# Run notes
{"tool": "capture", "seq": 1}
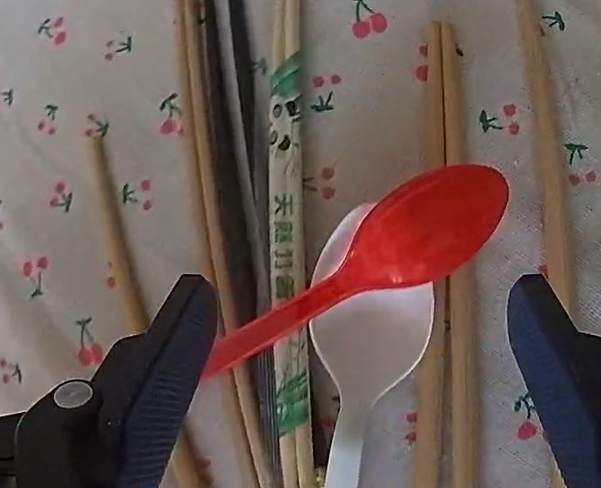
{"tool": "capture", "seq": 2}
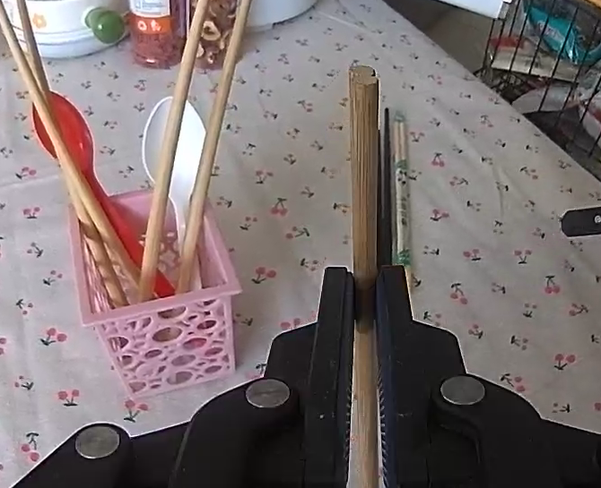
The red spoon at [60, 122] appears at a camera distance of 9.9 in.
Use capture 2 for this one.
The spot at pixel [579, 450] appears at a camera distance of 2.9 in.
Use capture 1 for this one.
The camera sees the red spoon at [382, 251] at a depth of 5.5 in.
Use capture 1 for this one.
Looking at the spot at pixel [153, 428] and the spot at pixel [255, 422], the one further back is the spot at pixel [255, 422].
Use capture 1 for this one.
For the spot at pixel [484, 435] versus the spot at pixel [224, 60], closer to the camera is the spot at pixel [484, 435].
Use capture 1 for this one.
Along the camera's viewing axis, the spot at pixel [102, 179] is 7.5 in out.
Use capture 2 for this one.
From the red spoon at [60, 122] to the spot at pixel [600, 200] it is 17.4 in.
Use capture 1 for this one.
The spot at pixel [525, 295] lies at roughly 4.1 in from the camera.
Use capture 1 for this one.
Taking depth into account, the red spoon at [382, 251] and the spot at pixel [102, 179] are 4.3 in apart.
